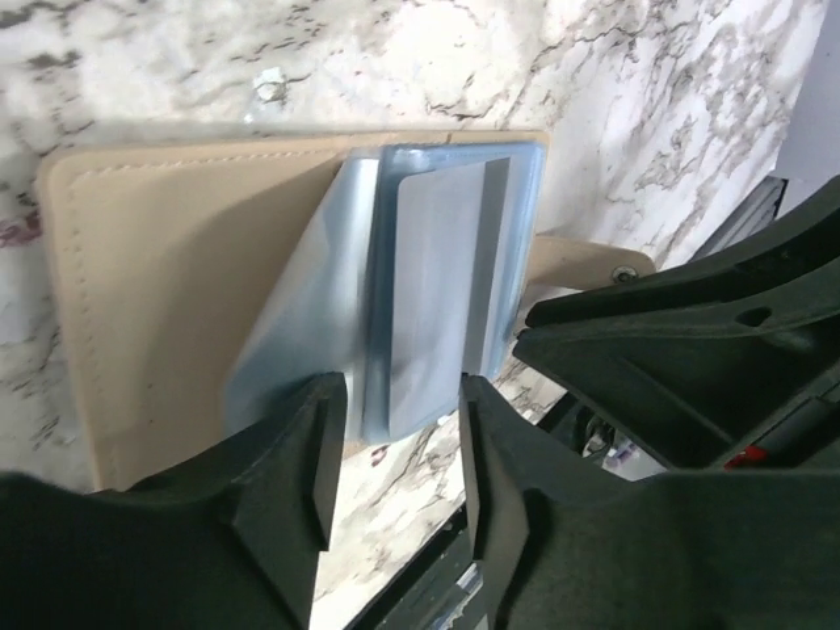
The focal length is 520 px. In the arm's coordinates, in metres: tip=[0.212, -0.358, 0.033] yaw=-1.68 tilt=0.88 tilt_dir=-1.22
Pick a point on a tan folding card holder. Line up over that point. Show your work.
Tan folding card holder: pixel (173, 239)
Spot straight below the gripper: (379, 374)
Gap right in the picture ≈ -0.046 m
Gap up in the picture ≈ 0.053 m
Picture right, in the arm's axes = (cos(yaw), sin(yaw)) = (cos(-1.68), sin(-1.68)) = (-0.109, -0.994)
Picture up, in the arm's axes = (-sin(yaw), cos(yaw)) = (0.994, -0.109)
Move = gap right * picture right + gap up * picture up = -0.046 * (-0.109, -0.994) + 0.053 * (0.994, -0.109) = (0.058, 0.040) m
New position = tip + move = (0.212, -0.358) + (0.058, 0.040) = (0.270, -0.318) m
Distance to move = sqrt(0.058^2 + 0.040^2) = 0.070 m
Already lined up (within 0.02 m)? 0.070 >= 0.02, so no
